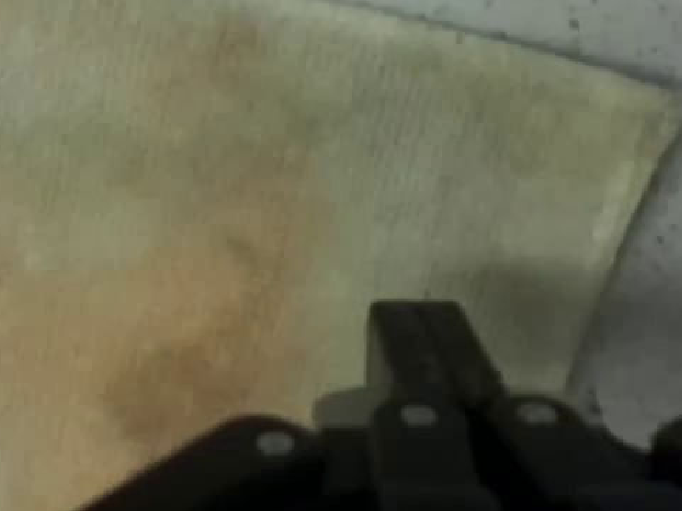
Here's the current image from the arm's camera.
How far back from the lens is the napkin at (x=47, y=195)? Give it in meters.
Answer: ~0.198 m
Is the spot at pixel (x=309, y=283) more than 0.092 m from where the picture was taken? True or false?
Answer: True
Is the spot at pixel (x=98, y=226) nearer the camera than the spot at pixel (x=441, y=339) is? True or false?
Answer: False
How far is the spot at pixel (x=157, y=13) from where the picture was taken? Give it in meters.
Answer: ~0.186 m
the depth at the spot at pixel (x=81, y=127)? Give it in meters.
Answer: ~0.193 m
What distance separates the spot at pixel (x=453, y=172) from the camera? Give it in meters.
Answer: ~0.196 m
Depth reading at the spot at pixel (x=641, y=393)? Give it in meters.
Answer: ~0.215 m
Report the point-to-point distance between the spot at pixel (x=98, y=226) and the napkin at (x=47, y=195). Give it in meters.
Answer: ~0.012 m
